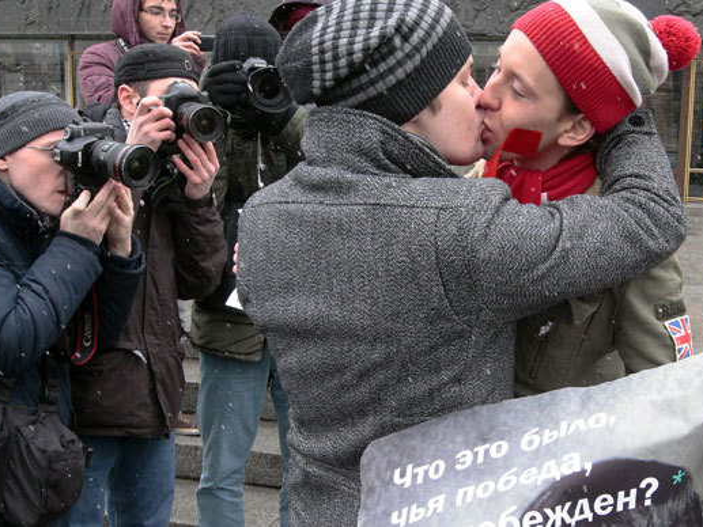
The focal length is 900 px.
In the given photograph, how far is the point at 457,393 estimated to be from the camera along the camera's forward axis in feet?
4.69

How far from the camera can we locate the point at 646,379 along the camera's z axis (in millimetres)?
1407

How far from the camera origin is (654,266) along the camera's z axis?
146cm

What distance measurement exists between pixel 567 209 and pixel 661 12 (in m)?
11.1

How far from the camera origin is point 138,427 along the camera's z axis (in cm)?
286

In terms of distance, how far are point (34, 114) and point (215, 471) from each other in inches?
56.7

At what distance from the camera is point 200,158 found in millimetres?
2918

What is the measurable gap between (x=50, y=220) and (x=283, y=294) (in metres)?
1.37

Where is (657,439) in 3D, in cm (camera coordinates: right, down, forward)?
(46, 27, 135)

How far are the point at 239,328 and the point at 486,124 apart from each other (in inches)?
70.1

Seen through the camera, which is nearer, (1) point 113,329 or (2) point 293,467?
(2) point 293,467

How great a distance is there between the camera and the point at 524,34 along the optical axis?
5.10 feet

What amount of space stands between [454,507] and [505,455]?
112mm

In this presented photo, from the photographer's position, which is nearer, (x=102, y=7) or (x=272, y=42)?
(x=272, y=42)

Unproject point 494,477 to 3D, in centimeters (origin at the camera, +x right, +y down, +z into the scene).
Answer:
(22, 33, 139)

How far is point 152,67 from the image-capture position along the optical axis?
3217 millimetres

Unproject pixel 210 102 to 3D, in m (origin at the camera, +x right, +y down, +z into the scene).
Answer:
(-0.47, -0.53, 2.97)

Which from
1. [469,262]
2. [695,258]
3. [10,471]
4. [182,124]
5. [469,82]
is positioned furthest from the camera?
[695,258]

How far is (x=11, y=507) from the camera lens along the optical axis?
7.92ft

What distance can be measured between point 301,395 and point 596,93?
2.35 feet

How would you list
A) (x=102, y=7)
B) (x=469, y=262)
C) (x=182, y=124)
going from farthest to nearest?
(x=102, y=7) > (x=182, y=124) > (x=469, y=262)

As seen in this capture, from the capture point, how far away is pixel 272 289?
4.95ft

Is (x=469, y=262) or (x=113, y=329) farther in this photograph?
(x=113, y=329)
